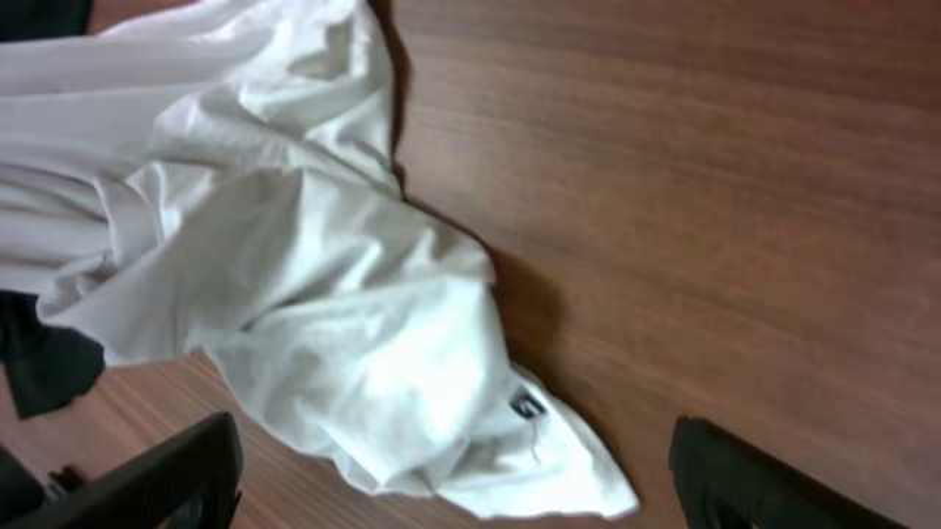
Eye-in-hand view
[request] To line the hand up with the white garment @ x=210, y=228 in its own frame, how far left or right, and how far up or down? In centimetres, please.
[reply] 15.4 cm left, 2.8 cm down
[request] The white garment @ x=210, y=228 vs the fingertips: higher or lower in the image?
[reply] higher
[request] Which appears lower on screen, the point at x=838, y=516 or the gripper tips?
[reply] the point at x=838, y=516
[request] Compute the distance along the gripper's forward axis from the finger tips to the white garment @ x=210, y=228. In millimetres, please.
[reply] 194 mm
